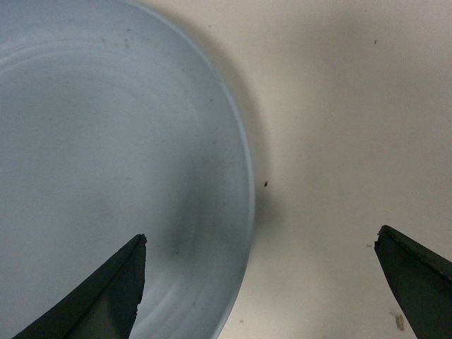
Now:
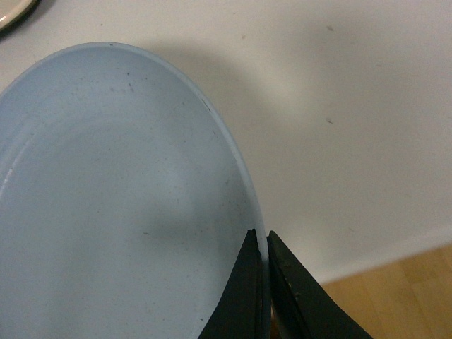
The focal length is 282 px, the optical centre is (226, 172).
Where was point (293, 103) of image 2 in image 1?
[409, 125]
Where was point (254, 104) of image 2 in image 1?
[361, 119]
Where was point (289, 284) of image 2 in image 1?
on the gripper
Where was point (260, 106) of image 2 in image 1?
[368, 123]
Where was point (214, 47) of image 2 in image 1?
[315, 41]
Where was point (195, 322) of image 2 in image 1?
out of view
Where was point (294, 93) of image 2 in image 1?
[412, 113]
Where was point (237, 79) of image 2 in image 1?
[342, 85]
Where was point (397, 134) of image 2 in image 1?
out of view
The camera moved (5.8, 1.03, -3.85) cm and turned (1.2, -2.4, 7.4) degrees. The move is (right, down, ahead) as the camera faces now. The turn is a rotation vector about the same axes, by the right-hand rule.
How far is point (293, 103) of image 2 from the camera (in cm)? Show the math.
In image 1: (409, 125)
Lens distortion: small
With the camera's turn undone = (409, 125) rotated by (-1.2, 2.4, -7.4) degrees = (418, 105)
Shift in x = 418 - 293 = 125 px
Pixels from centre = 418 - 226 = 192 px
Depth = (focal length · move right - pixels from centre · move ahead) / shift = (282 · 5.8 - 192 · (-3.85)) / 125 = (1635.6 - (-739.2)) / 125 = 2374.8 / 125 = 19.0 cm
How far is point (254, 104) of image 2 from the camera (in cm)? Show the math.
In image 1: (361, 119)
Lens distortion: small
With the camera's turn undone = (361, 119) rotated by (-1.2, 2.4, -7.4) degrees = (367, 106)
Shift in x = 367 - 254 = 113 px
Pixels from centre = 367 - 226 = 141 px
Depth = (focal length · move right - pixels from centre · move ahead) / shift = (282 · 5.8 - 141 · (-3.85)) / 113 = (1635.6 - (-542.85)) / 113 = 2178.45 / 113 = 19.3 cm
